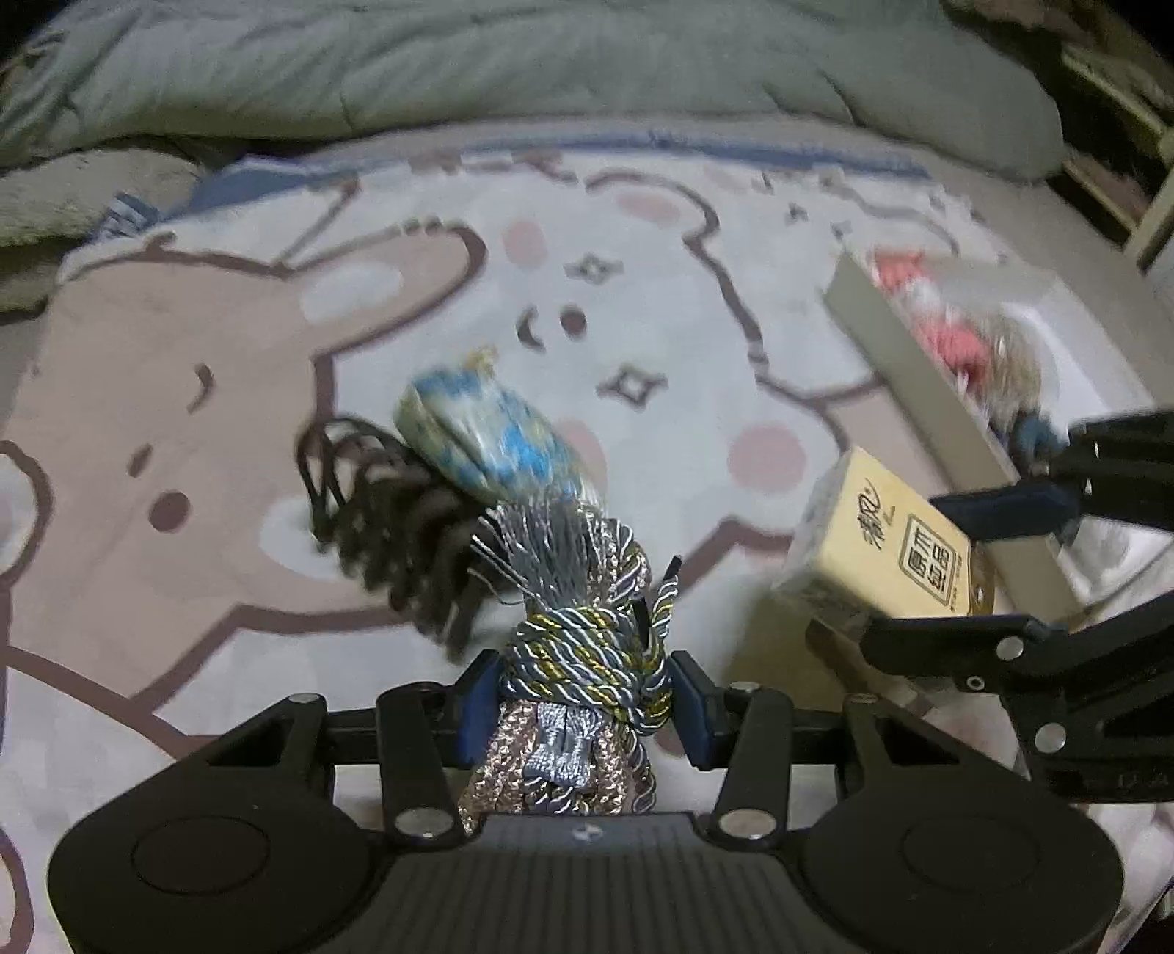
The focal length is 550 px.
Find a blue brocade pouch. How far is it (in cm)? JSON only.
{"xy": [491, 439], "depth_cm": 16.2}
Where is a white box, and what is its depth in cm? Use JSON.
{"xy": [916, 382], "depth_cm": 27.4}
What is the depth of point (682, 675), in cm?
12.6
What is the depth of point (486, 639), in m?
0.204
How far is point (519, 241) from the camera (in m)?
0.316
